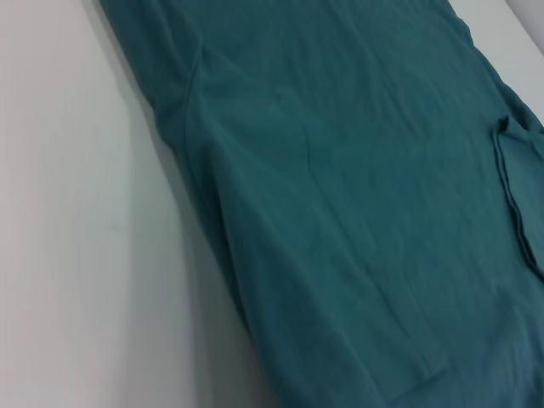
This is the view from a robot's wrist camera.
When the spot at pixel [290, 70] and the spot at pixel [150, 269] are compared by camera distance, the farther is the spot at pixel [290, 70].
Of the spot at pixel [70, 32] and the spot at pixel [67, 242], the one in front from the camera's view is the spot at pixel [67, 242].
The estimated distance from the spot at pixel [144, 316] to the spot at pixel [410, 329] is 0.148 meters.
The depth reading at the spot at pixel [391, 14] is 0.519 meters.
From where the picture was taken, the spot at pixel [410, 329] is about 0.277 meters away.
